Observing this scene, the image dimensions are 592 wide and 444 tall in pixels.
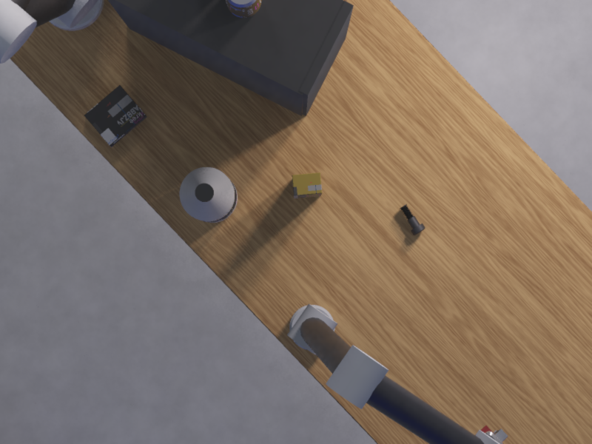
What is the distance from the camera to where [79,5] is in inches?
130.82

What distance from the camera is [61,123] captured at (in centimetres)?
441.2

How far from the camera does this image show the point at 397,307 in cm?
345.9

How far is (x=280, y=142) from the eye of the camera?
3462 millimetres

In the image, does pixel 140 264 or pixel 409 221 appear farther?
pixel 140 264

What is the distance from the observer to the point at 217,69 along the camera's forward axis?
337.7cm

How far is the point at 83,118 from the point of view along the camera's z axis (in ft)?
11.36

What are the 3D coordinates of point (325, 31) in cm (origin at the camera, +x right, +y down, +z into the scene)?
(4.5, -28.8, 299.4)

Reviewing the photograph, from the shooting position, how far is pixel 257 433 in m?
4.40

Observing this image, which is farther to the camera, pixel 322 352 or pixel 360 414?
pixel 360 414

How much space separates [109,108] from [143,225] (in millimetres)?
995

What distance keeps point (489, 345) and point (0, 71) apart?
1.49 meters

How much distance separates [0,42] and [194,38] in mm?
304

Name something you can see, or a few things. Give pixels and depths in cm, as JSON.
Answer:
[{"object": "bottle", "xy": [208, 194], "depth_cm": 315.0}]

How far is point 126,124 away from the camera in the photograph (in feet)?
11.27

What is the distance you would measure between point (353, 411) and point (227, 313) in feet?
3.25

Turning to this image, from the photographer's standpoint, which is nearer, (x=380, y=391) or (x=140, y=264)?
(x=380, y=391)

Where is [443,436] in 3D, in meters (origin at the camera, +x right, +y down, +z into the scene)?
(0.208, 0.303, 2.787)
